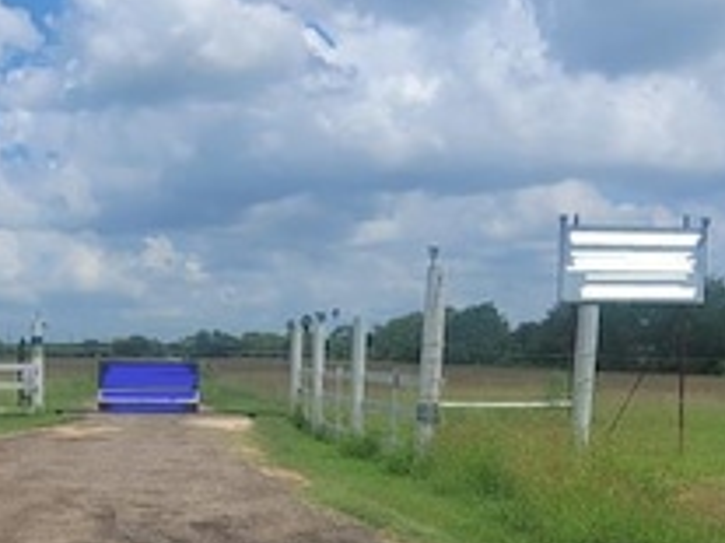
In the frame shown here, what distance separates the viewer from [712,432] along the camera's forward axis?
23.5m

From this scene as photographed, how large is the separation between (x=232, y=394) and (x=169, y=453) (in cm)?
2075

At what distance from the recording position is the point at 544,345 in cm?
3377

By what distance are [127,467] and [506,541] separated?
609 centimetres

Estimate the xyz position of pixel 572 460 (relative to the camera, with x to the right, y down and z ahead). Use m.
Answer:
(2.04, 1.93, 11.04)

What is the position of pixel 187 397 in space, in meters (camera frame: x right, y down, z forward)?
(-4.62, 3.32, 27.41)

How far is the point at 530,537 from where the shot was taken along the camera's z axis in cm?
940

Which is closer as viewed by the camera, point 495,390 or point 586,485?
point 586,485

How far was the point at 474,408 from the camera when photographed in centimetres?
1446

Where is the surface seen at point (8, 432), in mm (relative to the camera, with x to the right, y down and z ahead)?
(-6913, 3142, 19896)

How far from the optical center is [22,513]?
952cm

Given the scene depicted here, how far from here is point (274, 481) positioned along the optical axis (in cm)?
1250

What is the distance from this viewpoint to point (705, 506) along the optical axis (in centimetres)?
1147

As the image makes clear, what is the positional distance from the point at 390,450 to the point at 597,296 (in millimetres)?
3408

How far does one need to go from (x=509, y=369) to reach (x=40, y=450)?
1454cm

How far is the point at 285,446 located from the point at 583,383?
6008mm

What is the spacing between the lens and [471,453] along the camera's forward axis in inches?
497

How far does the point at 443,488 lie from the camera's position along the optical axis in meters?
12.3

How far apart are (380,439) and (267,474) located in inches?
130
